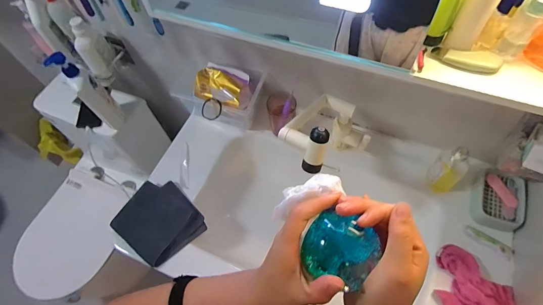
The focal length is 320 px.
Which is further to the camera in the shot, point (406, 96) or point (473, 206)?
point (406, 96)

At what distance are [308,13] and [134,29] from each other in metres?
0.513

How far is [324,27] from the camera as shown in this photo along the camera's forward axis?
3.088 feet

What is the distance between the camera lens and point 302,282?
288 mm

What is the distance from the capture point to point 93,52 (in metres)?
0.884

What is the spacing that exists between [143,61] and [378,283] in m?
1.034

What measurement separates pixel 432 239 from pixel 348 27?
2.075ft

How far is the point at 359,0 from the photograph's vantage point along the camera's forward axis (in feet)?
1.313

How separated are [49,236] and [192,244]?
78.5 centimetres

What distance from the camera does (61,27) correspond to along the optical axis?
0.889m

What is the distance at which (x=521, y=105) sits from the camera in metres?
0.465

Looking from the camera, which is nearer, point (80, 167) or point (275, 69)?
point (275, 69)

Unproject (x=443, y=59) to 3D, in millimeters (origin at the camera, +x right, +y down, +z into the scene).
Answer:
(251, -136, 469)

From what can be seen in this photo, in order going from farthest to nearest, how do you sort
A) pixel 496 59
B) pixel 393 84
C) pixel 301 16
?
pixel 301 16
pixel 393 84
pixel 496 59

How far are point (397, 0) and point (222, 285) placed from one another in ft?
2.487

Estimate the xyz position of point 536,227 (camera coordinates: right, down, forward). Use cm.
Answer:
(51.7, 14.7, 62.6)

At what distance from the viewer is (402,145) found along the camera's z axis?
0.809 metres

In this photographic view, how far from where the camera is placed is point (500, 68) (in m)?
0.449

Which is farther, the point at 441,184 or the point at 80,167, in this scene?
the point at 80,167

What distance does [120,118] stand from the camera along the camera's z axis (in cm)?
97.5

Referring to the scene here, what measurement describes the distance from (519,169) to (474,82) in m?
0.282

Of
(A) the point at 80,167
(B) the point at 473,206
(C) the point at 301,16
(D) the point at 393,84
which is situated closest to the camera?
(B) the point at 473,206

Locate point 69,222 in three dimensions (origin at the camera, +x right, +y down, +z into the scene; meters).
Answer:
(-0.752, 0.261, 1.194)
